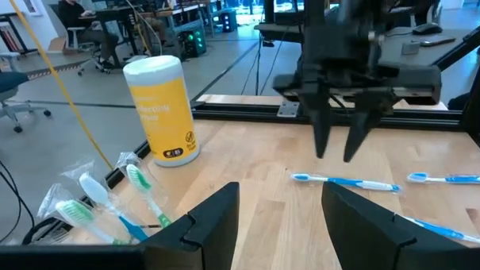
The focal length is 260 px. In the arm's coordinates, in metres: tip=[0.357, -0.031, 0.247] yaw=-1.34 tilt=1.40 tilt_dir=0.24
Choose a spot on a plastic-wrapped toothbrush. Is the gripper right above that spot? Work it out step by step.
Plastic-wrapped toothbrush: at (416, 177)
Going straight down, the gripper lands: below the image
Error right in the image: about 0.267 m
Error up in the image: about 0.283 m
Image right, in the arm's axes = (cos(yaw), sin(yaw)) = (cos(-1.34), sin(-1.34)) = (0.229, -0.973)
Image up, in the arm's axes = (-sin(yaw), cos(yaw)) = (0.973, 0.229)
Move = error right * image right + error up * image up = 0.267 * (0.229, -0.973) + 0.283 * (0.973, 0.229) = (0.337, -0.195) m
Target = tip + move = (0.357, -0.031) + (0.337, -0.195) = (0.694, -0.226) m
Distance to move = sqrt(0.337^2 + (-0.195)^2) = 0.389 m
Lined up (within 0.02 m)? 0.389 >= 0.02, so no
